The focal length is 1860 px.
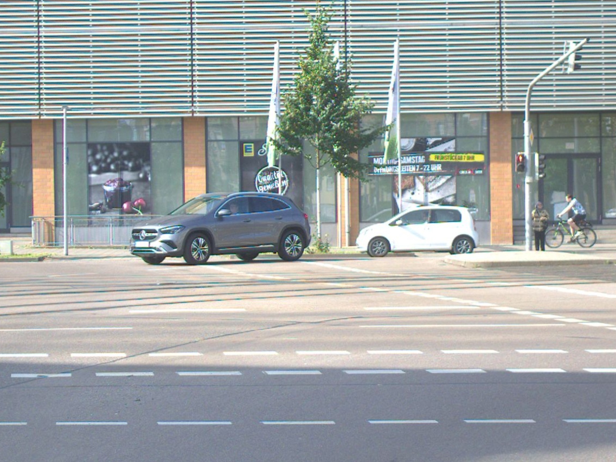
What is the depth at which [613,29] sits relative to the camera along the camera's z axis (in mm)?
64398

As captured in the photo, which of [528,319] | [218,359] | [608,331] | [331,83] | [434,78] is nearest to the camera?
[218,359]

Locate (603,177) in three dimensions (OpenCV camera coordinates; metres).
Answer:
(10.63, -1.92, 67.22)

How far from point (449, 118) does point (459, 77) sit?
1.53m

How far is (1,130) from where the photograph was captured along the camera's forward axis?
222ft

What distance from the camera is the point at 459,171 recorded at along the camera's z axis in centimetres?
6526

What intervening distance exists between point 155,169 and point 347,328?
1810 inches

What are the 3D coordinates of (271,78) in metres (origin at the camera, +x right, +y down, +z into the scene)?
(-1.28, -5.26, 64.66)

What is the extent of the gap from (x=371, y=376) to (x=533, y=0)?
50589mm

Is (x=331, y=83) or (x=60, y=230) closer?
(x=331, y=83)

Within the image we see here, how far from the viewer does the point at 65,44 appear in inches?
2551

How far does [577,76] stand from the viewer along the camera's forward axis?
64502 millimetres

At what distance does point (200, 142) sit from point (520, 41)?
11.7 m

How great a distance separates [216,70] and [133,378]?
1981 inches

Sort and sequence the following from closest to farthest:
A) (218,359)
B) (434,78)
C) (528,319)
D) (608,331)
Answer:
(218,359) < (608,331) < (528,319) < (434,78)

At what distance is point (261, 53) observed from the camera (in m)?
64.6

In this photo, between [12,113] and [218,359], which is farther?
[12,113]

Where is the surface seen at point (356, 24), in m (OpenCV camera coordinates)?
(1.69, -7.12, 64.57)

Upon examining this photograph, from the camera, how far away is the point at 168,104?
212 ft

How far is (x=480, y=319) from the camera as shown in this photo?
21.4 metres

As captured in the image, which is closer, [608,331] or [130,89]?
[608,331]

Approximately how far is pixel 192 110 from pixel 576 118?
1391 cm

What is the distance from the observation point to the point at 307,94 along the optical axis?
5613 cm
